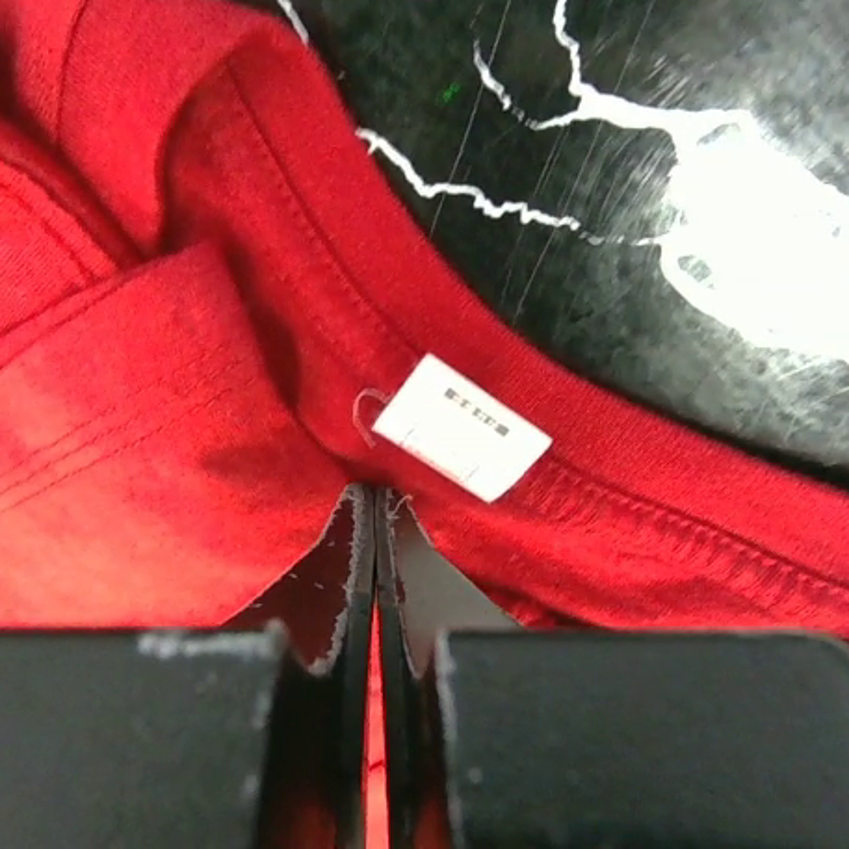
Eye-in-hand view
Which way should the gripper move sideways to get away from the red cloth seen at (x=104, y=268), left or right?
right
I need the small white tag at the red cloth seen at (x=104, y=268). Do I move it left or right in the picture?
left
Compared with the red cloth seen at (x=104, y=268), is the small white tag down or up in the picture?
down
